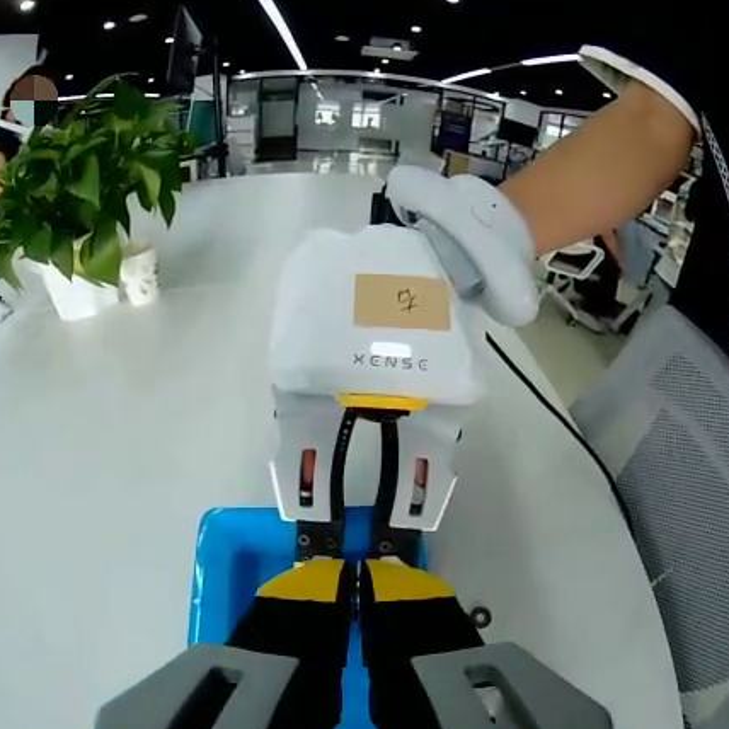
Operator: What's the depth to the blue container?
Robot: 8.1 inches
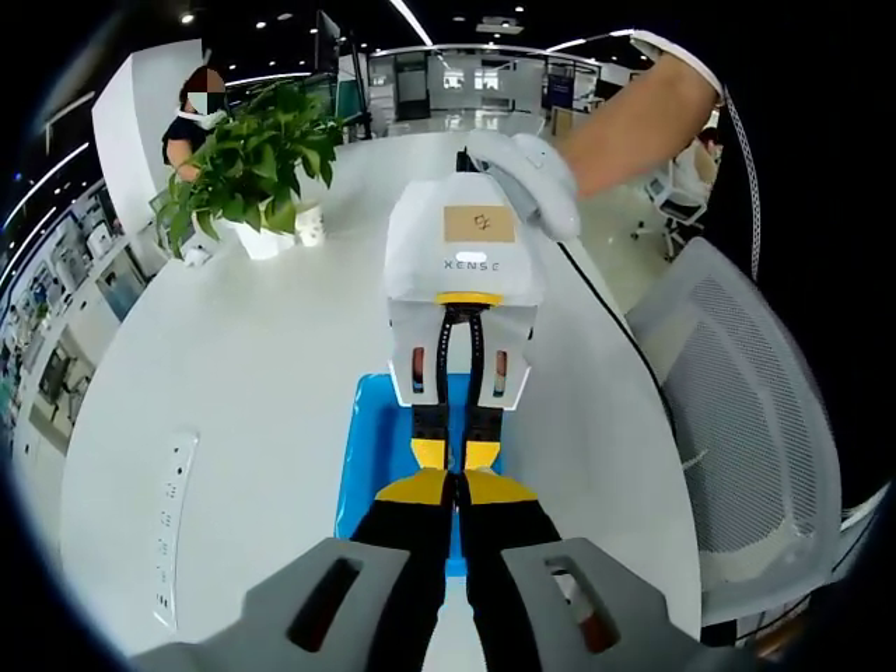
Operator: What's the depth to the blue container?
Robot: 10.0 inches
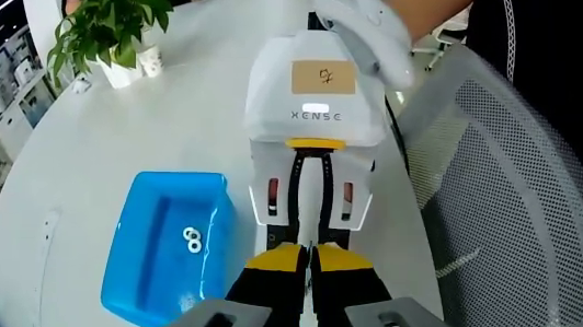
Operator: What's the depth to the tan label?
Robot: 3.6 inches
